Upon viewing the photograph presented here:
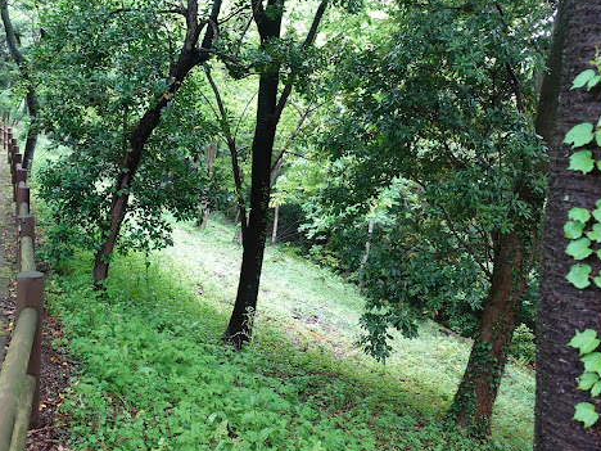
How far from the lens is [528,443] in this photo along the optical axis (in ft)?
28.0

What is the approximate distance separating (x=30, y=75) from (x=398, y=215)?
242 inches

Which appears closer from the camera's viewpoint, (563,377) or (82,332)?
(563,377)

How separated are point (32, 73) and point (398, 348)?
10.5m

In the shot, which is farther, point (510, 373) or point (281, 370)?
point (510, 373)

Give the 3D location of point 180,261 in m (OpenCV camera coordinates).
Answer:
(-3.24, 0.96, 13.76)

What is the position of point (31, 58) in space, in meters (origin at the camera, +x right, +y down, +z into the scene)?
(-4.06, -2.52, 7.46)

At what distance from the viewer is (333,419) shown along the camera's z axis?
6530 millimetres

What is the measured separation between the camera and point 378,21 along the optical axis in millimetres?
10683

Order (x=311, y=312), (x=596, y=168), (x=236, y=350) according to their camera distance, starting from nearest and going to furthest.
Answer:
(x=596, y=168)
(x=236, y=350)
(x=311, y=312)

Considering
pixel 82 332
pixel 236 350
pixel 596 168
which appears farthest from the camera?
pixel 236 350

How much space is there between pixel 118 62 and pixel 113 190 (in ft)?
6.11

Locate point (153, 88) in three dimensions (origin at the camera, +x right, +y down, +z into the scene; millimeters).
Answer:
(-2025, -1892, 6923)

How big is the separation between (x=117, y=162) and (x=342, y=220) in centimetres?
362

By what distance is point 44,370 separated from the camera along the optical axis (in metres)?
4.81

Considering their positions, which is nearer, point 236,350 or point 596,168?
point 596,168

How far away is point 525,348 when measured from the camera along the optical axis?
17.5 metres

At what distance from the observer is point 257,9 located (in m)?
7.92

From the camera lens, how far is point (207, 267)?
14978mm

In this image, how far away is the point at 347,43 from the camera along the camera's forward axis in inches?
327

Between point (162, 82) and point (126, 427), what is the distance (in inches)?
176

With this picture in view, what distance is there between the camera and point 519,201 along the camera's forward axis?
21.1ft

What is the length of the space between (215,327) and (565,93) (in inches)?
294
